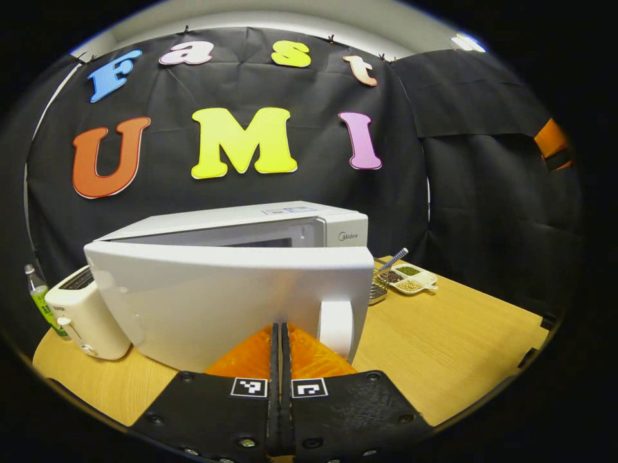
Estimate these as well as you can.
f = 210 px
What's the distance from my viewpoint to the surface at 297,119?
Options: 66 centimeters | 40 centimeters
66 centimeters
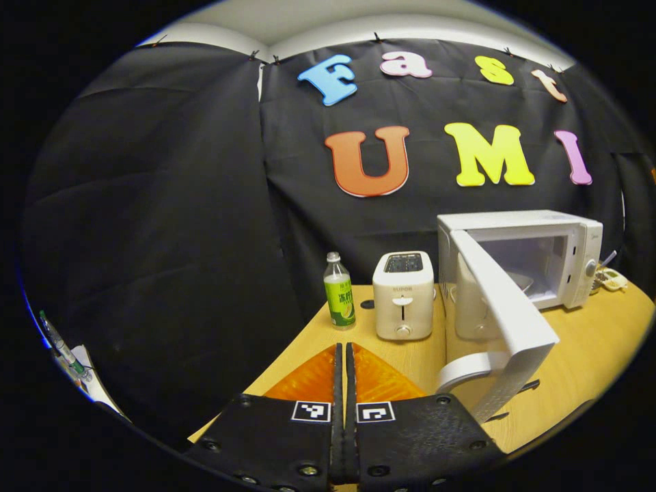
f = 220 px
What's the distance from my viewpoint to the surface at 242,262?
Options: 70 centimeters | 221 centimeters | 124 centimeters | 39 centimeters
70 centimeters
